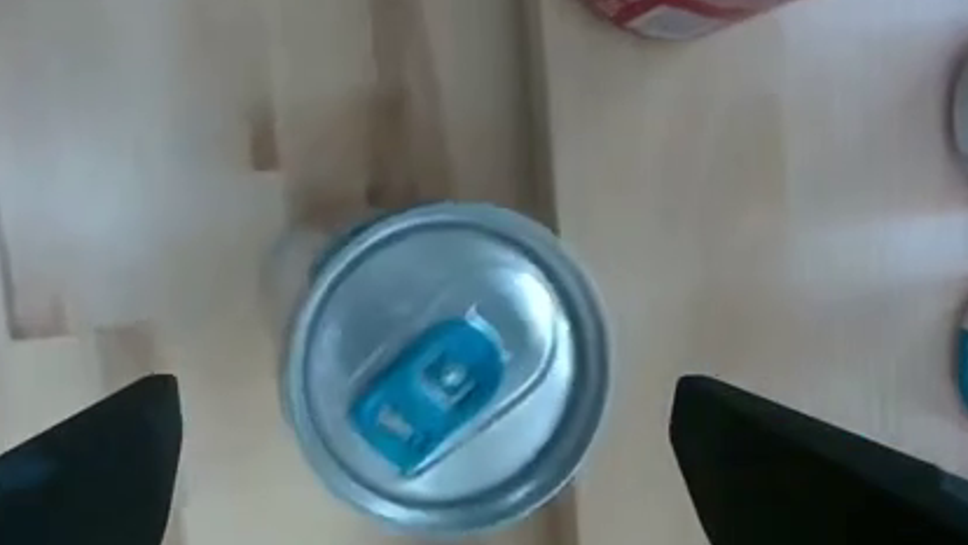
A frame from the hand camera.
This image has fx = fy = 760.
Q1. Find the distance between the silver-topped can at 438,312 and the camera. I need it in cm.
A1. Roughly 11.8 centimetres from the viewpoint.

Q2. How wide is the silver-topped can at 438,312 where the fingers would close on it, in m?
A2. Looks like 0.052 metres.

